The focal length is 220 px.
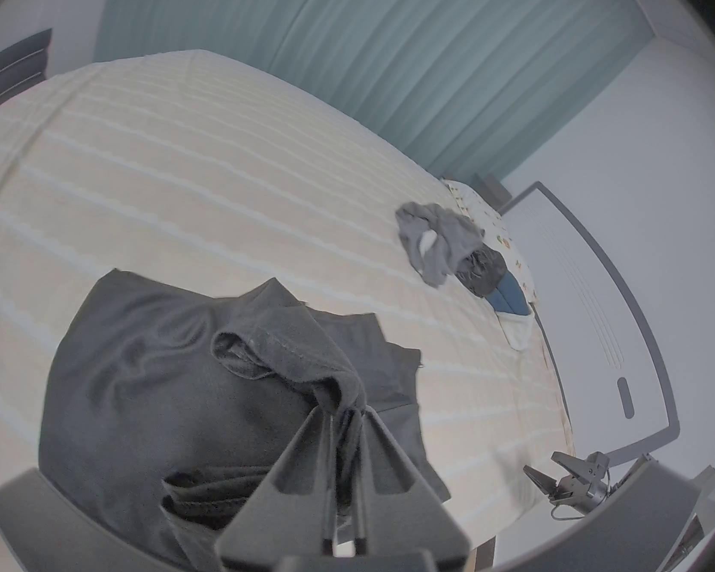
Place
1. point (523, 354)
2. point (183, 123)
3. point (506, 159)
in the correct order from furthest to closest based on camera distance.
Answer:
point (506, 159) > point (523, 354) > point (183, 123)

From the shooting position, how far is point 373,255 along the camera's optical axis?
0.376 metres

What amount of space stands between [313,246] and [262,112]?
46.4 cm

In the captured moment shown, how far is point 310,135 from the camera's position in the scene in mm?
523

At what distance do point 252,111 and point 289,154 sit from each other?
20.6 cm

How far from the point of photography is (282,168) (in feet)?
1.203

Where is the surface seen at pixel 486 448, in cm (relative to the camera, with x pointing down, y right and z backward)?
(27.2, 22.3, -29.3)

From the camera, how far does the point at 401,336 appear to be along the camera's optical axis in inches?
12.35

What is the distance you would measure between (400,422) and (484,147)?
175.5 cm

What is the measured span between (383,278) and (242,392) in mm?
265

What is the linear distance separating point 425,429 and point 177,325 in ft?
0.975

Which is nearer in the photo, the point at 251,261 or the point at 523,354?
the point at 251,261

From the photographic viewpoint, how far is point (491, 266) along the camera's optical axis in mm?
537

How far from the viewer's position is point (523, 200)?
1.181 meters

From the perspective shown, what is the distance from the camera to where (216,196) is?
0.821ft

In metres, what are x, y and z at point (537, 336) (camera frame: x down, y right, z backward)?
(0.207, 0.776, -0.795)

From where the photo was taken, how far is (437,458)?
0.236m

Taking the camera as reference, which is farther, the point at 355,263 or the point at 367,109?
the point at 367,109

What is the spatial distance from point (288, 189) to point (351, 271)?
176 mm

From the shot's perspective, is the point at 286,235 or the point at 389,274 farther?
the point at 389,274

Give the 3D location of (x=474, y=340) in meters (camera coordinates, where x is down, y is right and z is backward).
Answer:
(0.113, 0.249, -0.437)

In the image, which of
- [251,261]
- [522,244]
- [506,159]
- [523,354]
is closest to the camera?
[251,261]

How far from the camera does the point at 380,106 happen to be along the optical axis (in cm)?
113.0
